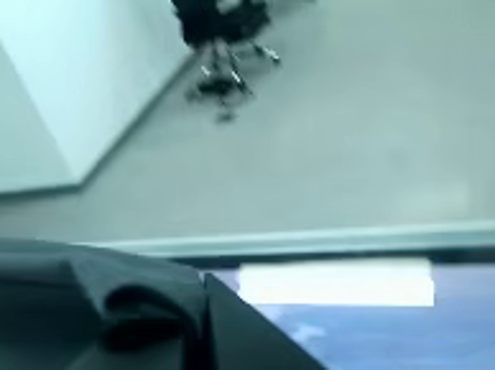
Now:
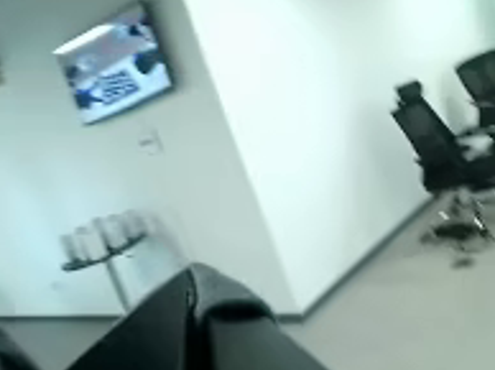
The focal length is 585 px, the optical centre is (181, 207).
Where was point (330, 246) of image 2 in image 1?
[101, 111]
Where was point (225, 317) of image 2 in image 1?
on the gripper
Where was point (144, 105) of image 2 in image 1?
out of view
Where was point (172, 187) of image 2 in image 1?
out of view
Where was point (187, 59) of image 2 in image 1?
out of view
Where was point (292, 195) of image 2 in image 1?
[55, 60]
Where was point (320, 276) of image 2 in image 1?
[94, 143]
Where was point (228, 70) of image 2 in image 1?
out of view
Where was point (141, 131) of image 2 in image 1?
out of view
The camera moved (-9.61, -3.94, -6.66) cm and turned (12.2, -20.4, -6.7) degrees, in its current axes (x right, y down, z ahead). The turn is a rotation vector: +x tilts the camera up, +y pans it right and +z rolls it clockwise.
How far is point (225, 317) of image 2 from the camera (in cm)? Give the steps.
In image 1: it moves with the camera, so can't triangulate
Estimated depth ≈ 13.1 cm
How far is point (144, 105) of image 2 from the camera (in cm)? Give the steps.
In image 1: out of view, so can't triangulate
Estimated depth ≈ 347.0 cm
